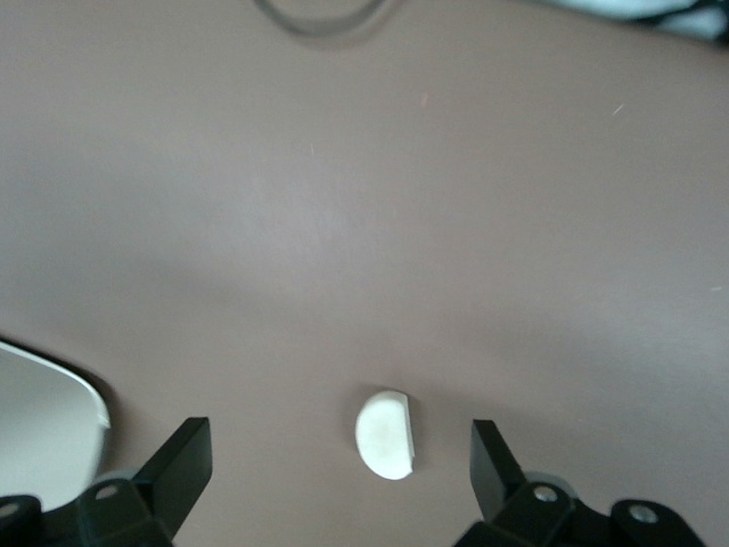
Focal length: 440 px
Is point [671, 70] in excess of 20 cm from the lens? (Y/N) Y
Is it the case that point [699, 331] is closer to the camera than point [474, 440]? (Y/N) N
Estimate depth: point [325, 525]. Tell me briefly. Maybe 38.6 cm.
